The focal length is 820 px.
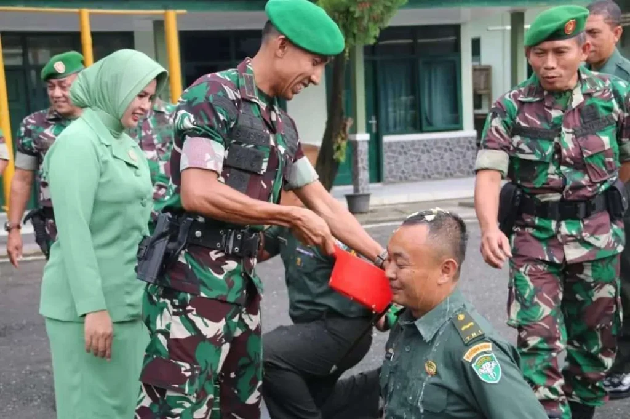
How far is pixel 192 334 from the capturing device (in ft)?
8.70

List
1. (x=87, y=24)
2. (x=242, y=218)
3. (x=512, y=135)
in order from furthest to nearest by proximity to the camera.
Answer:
(x=87, y=24) > (x=512, y=135) > (x=242, y=218)

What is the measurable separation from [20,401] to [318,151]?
7.75 metres

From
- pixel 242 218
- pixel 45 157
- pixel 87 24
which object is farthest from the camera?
pixel 87 24

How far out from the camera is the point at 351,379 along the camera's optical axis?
385 cm

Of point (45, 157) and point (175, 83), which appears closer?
point (45, 157)

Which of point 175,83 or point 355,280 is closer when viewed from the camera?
point 355,280

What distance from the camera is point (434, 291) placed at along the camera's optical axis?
231 centimetres

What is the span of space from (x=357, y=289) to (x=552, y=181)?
135cm

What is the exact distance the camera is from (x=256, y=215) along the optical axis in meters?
2.54

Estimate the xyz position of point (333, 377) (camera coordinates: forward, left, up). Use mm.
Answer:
(3762, -83, -772)

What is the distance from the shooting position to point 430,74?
15.1m

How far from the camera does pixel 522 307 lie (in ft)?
11.6

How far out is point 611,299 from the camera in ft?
11.9

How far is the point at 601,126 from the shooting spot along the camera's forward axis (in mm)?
3529

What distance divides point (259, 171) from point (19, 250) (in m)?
2.61

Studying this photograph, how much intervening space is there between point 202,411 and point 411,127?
1278 cm

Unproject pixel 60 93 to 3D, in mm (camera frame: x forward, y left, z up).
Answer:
(4508, 1401, 637)

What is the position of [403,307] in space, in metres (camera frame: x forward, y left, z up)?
(2.76, -0.30, -0.33)

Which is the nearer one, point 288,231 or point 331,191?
point 288,231

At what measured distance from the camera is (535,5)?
14.5 meters

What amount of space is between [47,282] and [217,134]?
965 millimetres

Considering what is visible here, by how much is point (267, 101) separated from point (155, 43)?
9.90m
